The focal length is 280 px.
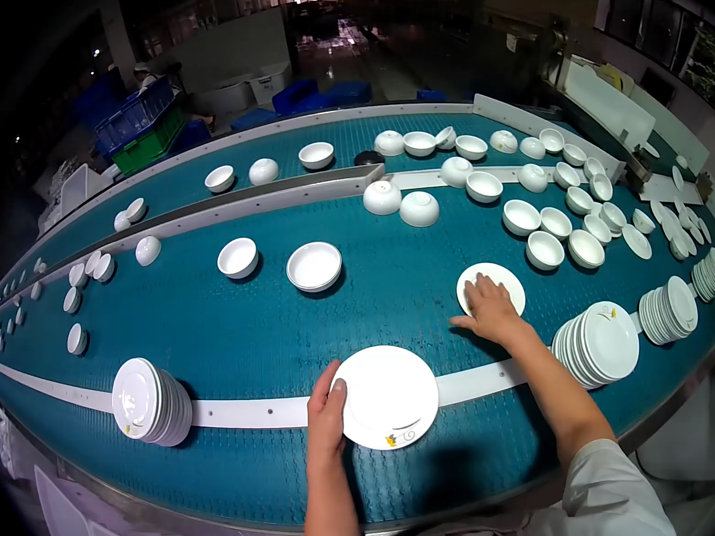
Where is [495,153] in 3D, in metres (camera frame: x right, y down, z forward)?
(0.453, -0.392, 0.810)

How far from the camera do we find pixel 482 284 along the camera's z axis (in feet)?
1.631

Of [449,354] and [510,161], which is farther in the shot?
[510,161]

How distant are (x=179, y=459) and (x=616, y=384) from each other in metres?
0.941

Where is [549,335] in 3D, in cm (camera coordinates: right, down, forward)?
(40.0, 13.9, 47.9)

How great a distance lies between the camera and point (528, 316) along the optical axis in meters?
0.512

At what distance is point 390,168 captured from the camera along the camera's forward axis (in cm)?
79.6

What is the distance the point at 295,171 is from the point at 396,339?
1.966ft

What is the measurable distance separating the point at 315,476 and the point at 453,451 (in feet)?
0.792

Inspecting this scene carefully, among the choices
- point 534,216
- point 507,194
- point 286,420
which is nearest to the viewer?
point 286,420

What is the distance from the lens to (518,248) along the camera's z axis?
2.014 feet

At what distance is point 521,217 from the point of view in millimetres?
604

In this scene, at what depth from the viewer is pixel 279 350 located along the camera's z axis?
526mm

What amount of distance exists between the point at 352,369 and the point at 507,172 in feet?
2.459

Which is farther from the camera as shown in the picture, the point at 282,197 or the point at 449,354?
the point at 282,197

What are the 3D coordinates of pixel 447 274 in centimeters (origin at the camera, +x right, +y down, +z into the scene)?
(19.4, 1.4, 59.0)

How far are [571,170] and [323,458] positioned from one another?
41.30 inches

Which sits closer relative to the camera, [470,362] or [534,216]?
[470,362]

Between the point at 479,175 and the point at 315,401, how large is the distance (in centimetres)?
67.3

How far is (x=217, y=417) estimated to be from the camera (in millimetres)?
448

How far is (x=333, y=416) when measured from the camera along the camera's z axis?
13.08 inches

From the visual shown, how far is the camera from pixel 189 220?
2.429ft

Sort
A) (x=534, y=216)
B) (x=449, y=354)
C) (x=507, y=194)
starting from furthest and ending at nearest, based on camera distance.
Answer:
1. (x=507, y=194)
2. (x=534, y=216)
3. (x=449, y=354)
